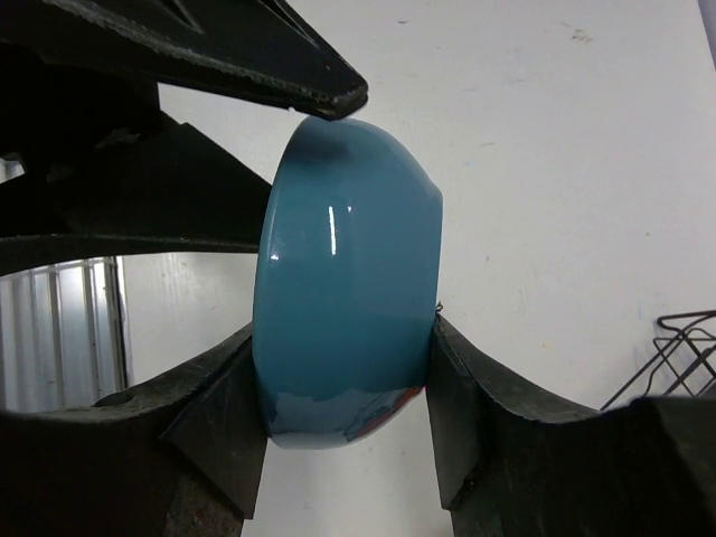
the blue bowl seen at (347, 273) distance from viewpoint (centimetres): 11
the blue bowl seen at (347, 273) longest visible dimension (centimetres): 9
